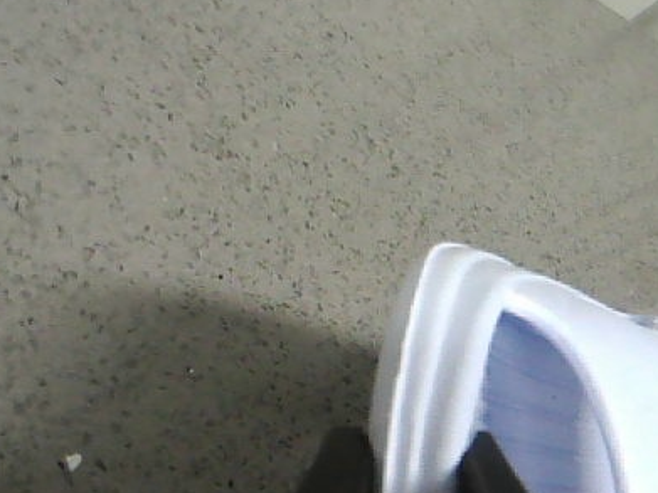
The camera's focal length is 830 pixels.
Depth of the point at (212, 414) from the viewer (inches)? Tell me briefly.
9.7 in or so.
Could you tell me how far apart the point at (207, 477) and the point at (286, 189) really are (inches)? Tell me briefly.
About 4.4 in, straight-line.
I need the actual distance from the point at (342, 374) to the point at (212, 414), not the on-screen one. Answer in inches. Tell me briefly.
2.2 in
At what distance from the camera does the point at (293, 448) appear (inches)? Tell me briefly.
Depth: 10.2 in.
